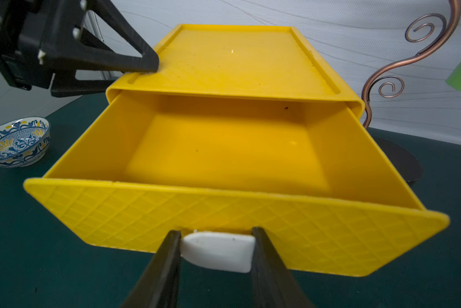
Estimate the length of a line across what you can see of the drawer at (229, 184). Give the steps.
Physical size ≈ 17.7 cm
Edges: (128, 74), (309, 271)
Size in pixels = √((309 - 128)² + (271 - 74)²) = 268 px
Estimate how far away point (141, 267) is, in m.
0.255
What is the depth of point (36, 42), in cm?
11.6
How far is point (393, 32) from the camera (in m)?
0.372
